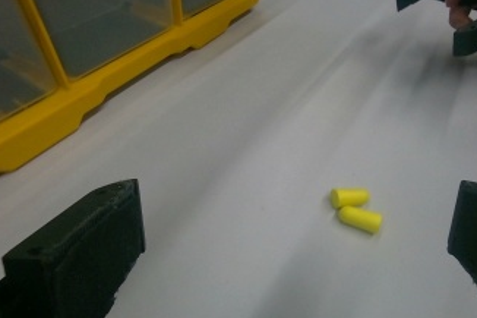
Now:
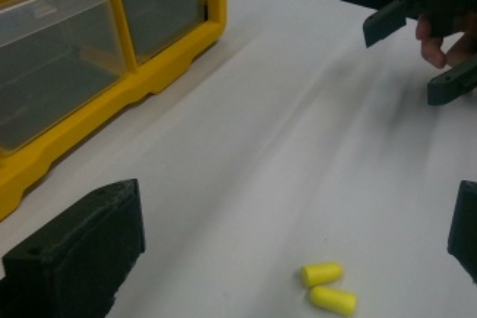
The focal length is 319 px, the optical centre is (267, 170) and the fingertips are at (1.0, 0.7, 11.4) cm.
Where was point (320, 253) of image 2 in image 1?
[348, 183]
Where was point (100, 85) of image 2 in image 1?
[150, 32]
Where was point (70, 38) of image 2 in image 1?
out of view
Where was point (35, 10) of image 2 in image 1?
out of view
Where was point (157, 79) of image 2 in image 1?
[198, 35]
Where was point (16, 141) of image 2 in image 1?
[80, 70]
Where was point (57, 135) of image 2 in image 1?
[114, 70]
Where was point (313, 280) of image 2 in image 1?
[343, 200]
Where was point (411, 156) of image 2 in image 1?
[434, 114]
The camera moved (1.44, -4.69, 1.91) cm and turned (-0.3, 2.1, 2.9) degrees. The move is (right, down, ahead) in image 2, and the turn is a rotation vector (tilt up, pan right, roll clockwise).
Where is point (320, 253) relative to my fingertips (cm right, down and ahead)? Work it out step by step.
Same point in image 1: (348, 183)
Lens distortion: small
With the camera's turn undone = (348, 183) rotated by (0.3, -2.1, -2.9) degrees = (336, 177)
Parallax in y = 177 − 253 = -76 px
Pixels from centre = 177 − 170 = 7 px
Depth = (focal length × move down − pixels from centre × move ahead) / parallax = (319 × (-4.69) − 7 × 1.91) / (-76) = (-1496.11 − 13.37) / (-76) = -1509.48 / (-76) = 19.9 cm
Right of the camera = (x − centre x) × depth / focal length = (320 − 267) × 19.9 / 319 = 3.3 cm
Down from the camera = (y − centre y) × depth / focal length = (253 − 170) × 19.9 / 319 = 5.2 cm
From the fingertips = (right, down, depth) − fingertips = (3.3, 5.2, 19.9) − (1.0, 0.7, 11.4) = (2.3, 4.5, 8.5) cm
Would the fingertips close on that exact spot? no
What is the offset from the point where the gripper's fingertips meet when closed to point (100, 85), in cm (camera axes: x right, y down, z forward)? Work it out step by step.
Same point in image 1: (150, 32)
Lens distortion: small
With the camera's turn undone = (150, 32) rotated by (0.3, -2.1, -2.9) degrees = (129, 34)
Parallax in y = 34 − 85 = -51 px
Pixels from centre = 34 − 170 = -136 px
Depth = (focal length × move down − pixels from centre × move ahead) / parallax = (319 × (-4.69) − (-136) × 1.91) / (-51) = (-1496.11 − (-259.76)) / (-51) = -1236.35 / (-51) = 24.2 cm
Right of the camera ≈ -12.8 cm
Down from the camera ≈ -6.5 cm
From the fingertips = (right, down, depth) − fingertips = (-12.8, -6.5, 24.2) − (1.0, 0.7, 11.4) = (-13.8, -7.2, 12.8) cm
Would the fingertips close on that exact spot? no
